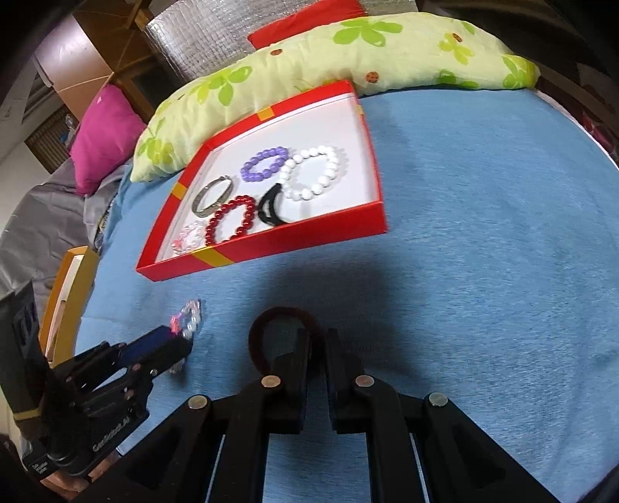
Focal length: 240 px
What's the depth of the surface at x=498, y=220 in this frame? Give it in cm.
Looks like 12.6 centimeters.

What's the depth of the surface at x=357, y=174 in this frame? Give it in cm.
Looks like 18.5 centimeters.

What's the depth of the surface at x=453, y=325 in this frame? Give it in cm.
Looks like 11.0 centimeters.

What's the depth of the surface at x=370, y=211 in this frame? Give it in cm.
Looks like 13.5 centimeters.

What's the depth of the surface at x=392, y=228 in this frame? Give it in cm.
Looks like 15.4 centimeters.

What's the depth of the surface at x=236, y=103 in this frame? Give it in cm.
Looks like 29.0 centimeters.

